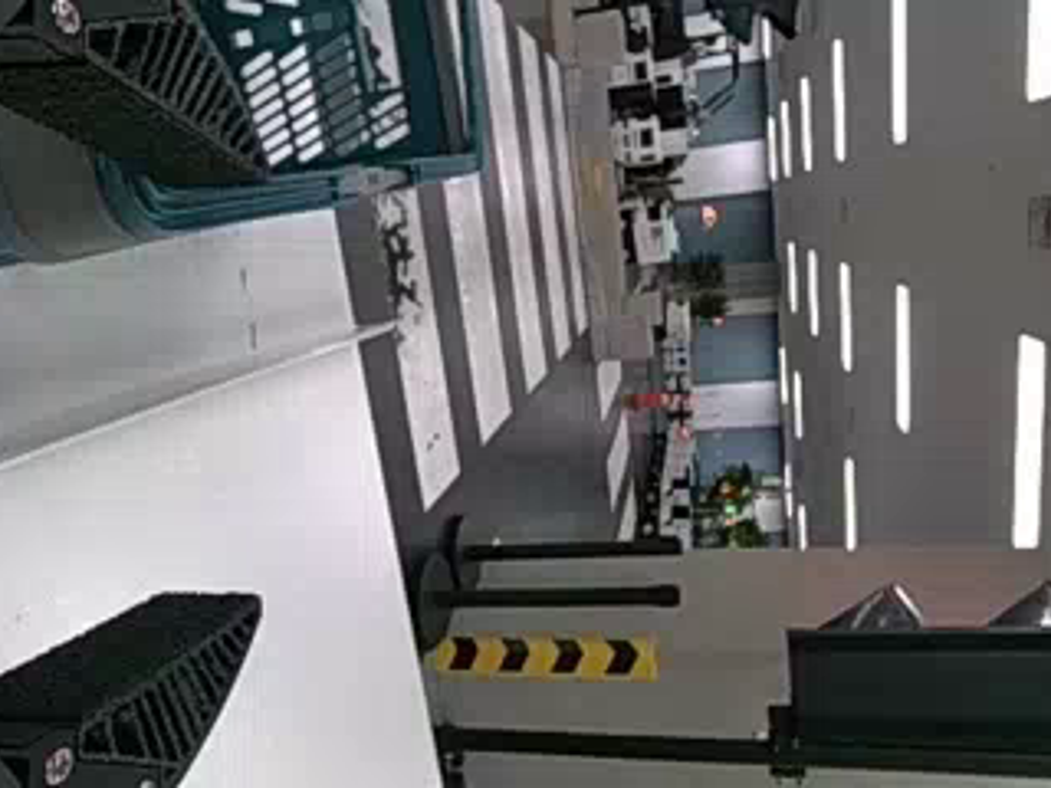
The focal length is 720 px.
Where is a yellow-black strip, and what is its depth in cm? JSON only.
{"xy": [540, 658], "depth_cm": 243.8}
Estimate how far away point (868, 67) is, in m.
6.48
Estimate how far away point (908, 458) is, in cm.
601.3
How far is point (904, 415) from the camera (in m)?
6.08
